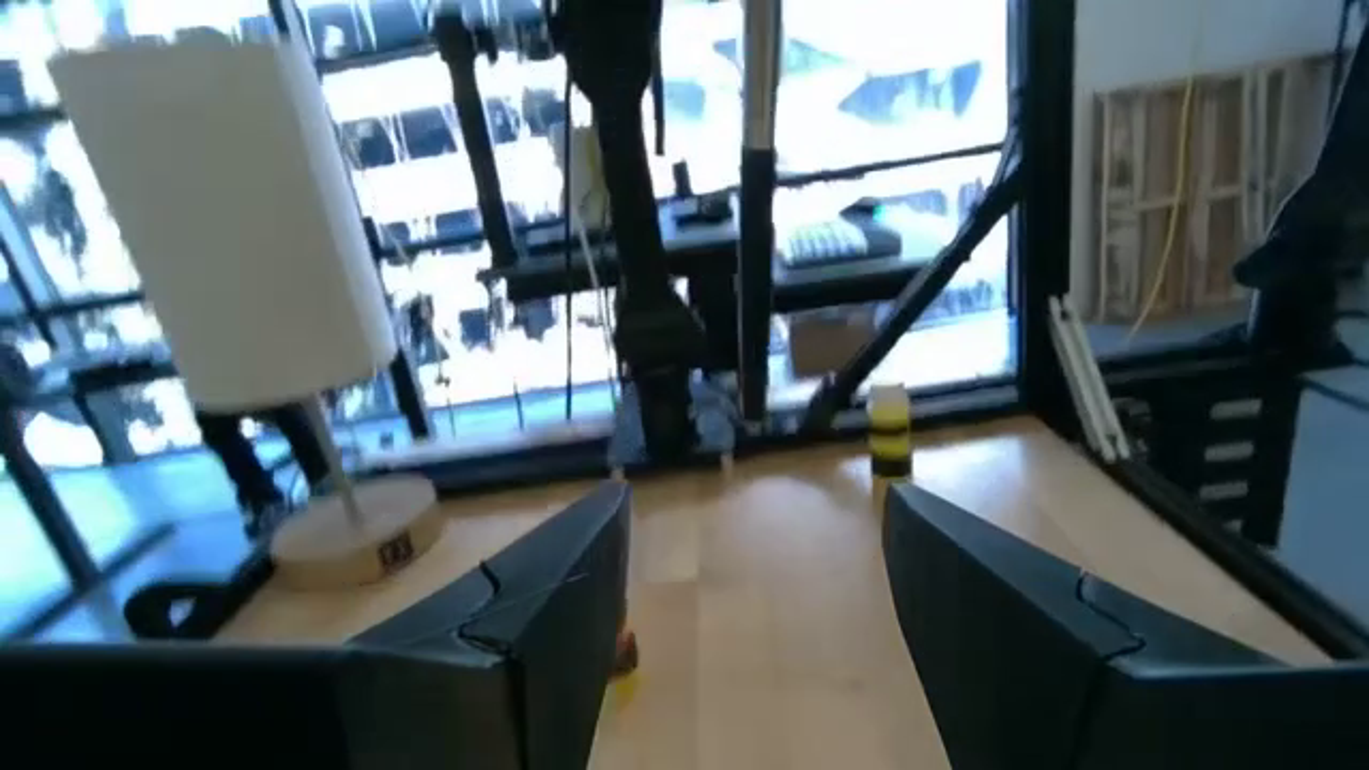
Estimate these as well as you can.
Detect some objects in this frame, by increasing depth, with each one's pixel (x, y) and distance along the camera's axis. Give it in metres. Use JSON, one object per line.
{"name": "white table lamp", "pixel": [217, 161], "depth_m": 0.465}
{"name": "yellow and black bottle", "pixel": [888, 407], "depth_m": 0.553}
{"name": "wooden crate", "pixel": [1254, 135], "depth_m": 2.834}

